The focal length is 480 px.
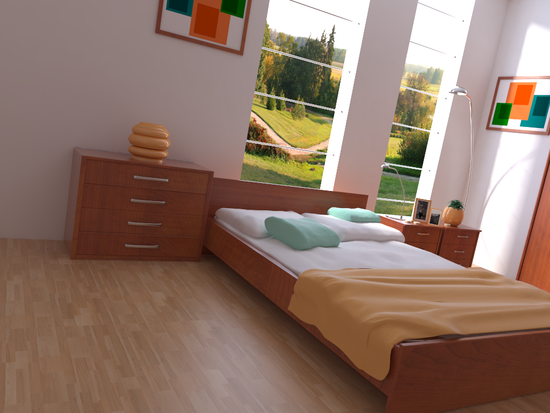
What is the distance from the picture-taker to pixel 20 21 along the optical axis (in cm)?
278

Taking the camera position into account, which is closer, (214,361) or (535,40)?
(214,361)

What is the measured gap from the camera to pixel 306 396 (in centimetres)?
178

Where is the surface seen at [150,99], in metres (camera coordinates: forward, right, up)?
(3.23, -0.84, 0.72)

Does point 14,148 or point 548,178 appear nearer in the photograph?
point 14,148

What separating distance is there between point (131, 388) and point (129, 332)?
429mm

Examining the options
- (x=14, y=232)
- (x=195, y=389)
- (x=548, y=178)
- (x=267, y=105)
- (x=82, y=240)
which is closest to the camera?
(x=195, y=389)

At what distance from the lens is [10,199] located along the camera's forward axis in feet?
9.69

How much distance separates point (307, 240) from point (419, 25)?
471 centimetres

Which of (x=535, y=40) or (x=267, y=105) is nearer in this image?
(x=535, y=40)

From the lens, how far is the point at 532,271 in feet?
12.4

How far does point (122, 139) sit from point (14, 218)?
32.7 inches

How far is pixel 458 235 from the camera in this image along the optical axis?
3978 millimetres

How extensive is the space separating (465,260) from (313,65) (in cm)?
319

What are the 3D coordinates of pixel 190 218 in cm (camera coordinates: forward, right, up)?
(311, -55, -8)

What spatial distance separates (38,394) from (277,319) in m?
1.23

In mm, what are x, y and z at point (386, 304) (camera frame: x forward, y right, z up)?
(1975, 462, -404)

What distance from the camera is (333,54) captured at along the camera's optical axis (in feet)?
20.0

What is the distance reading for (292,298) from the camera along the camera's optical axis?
227cm

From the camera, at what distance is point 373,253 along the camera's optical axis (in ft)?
9.56

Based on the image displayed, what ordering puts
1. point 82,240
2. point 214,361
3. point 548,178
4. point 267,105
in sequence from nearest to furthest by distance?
1. point 214,361
2. point 82,240
3. point 548,178
4. point 267,105

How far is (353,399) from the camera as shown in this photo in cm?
181

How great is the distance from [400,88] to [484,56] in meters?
1.76
